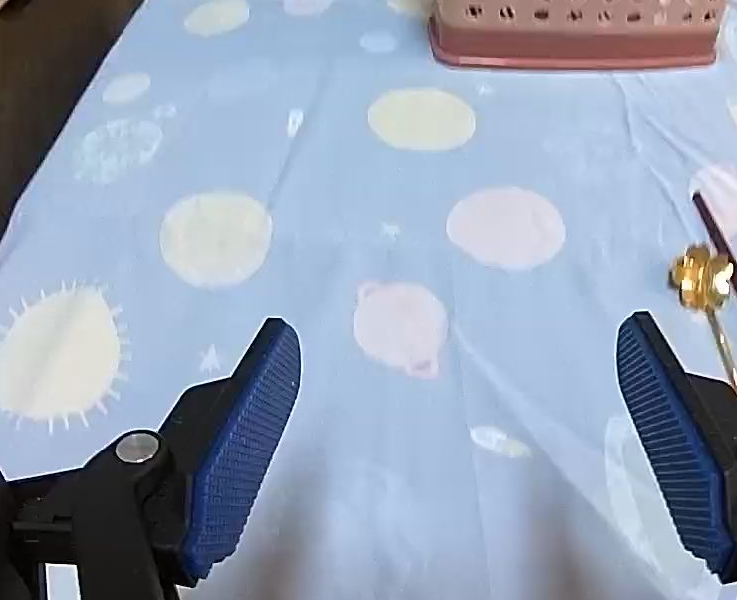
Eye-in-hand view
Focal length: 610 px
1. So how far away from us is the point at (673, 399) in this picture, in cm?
8.8 cm
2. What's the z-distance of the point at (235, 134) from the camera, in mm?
295 mm
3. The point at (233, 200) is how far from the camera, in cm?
26.7 cm
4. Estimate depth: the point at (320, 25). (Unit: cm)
35.5 cm
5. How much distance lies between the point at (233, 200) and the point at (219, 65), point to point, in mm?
117 mm
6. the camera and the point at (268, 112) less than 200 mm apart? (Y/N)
N
